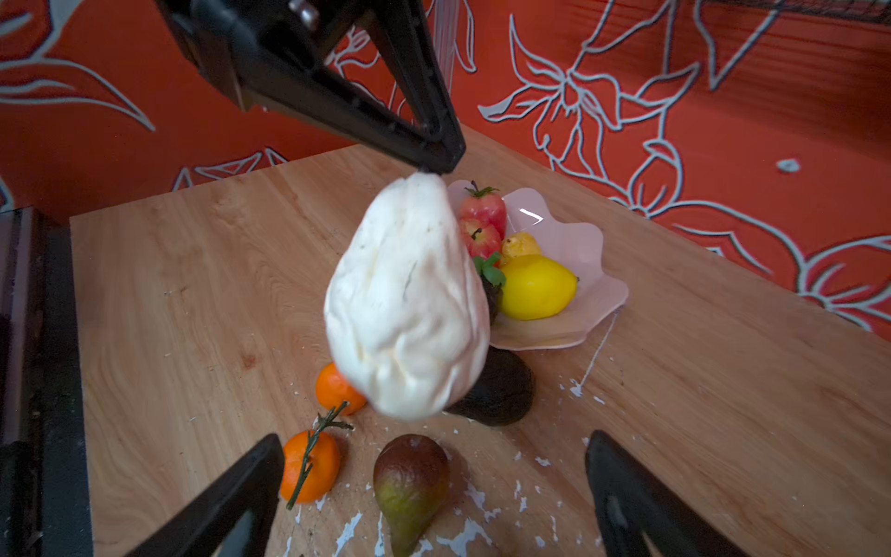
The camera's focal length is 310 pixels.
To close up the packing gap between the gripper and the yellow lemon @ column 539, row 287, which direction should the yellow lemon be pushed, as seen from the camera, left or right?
left
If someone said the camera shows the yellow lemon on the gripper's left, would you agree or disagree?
disagree
